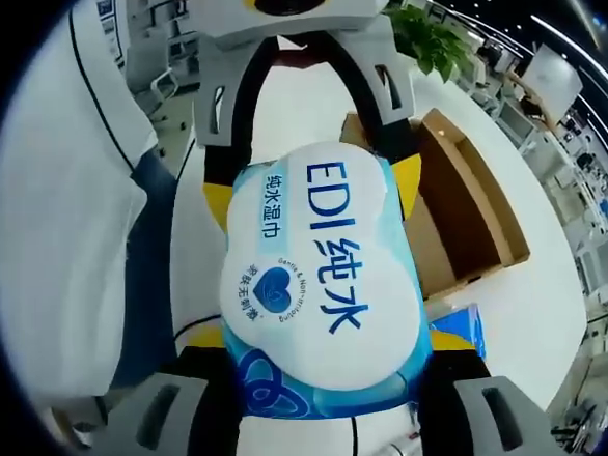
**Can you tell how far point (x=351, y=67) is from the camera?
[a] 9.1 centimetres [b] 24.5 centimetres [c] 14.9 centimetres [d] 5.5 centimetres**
a

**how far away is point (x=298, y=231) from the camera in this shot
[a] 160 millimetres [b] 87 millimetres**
b

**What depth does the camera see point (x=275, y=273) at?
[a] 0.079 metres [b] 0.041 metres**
a

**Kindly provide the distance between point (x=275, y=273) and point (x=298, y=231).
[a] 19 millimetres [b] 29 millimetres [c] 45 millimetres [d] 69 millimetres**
a

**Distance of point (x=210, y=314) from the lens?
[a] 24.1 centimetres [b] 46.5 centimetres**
a

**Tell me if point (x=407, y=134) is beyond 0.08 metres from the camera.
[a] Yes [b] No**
a

